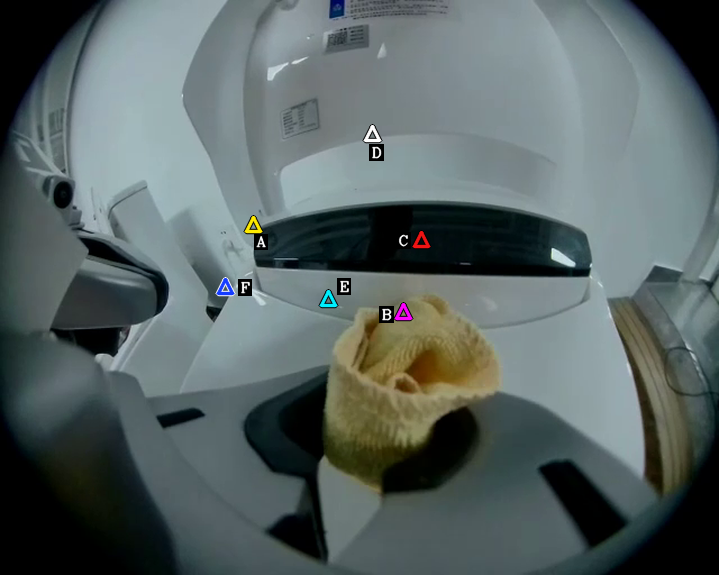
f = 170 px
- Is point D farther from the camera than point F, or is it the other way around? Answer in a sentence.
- Point F lies farther out.
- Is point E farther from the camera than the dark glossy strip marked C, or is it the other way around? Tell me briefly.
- Point E, I'd say.
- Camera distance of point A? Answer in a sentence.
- It's about 0.178 m away.
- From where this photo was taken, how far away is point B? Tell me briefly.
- Around 0.099 m.
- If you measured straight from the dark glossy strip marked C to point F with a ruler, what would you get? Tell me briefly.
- Somewhere around 0.811 m.
